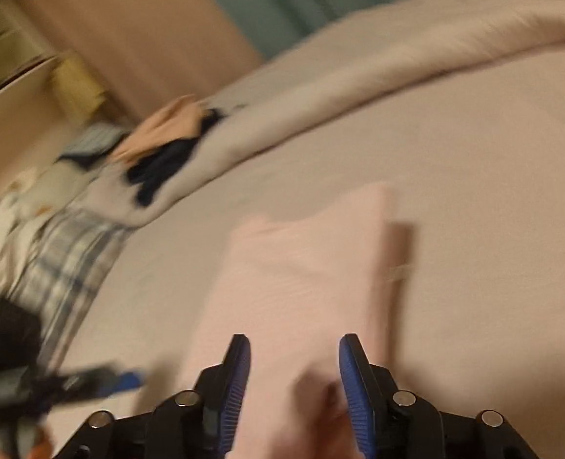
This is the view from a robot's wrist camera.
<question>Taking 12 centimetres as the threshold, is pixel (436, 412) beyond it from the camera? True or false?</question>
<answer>False.</answer>
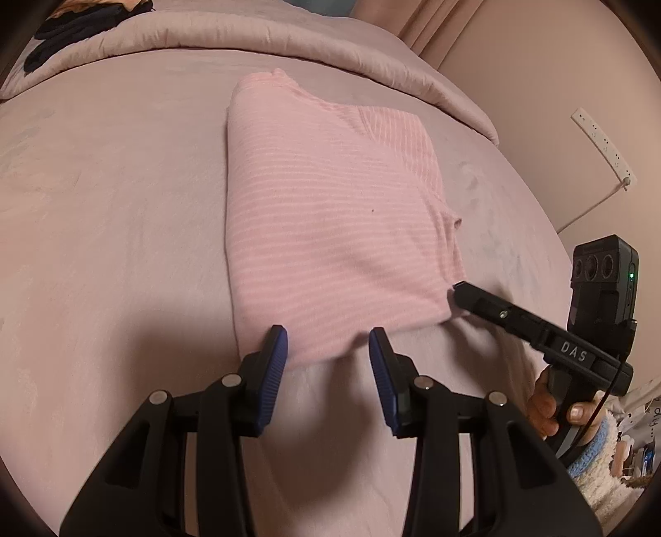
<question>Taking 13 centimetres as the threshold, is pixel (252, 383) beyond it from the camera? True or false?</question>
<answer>False.</answer>
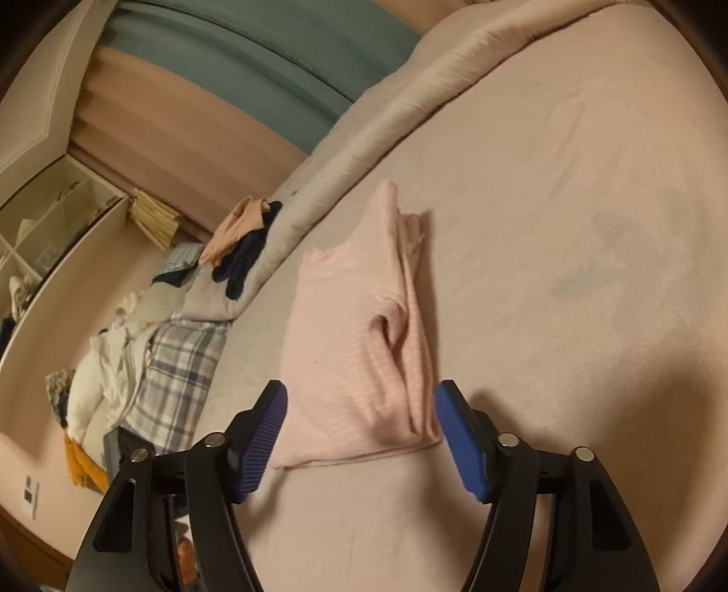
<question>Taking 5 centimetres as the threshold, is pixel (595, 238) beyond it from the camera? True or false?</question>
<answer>True.</answer>
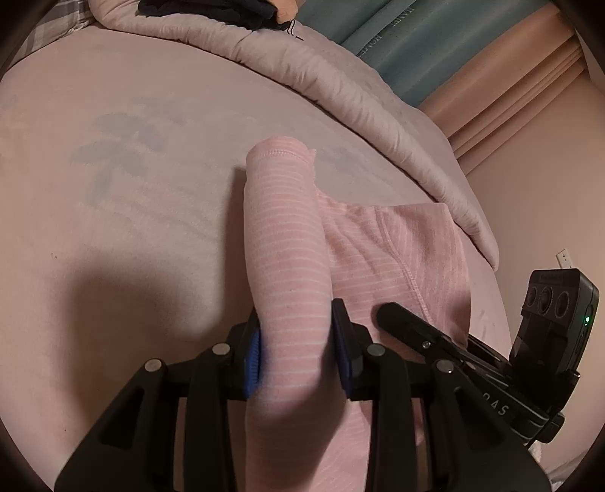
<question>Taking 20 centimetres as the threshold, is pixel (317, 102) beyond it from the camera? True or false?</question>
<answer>True.</answer>
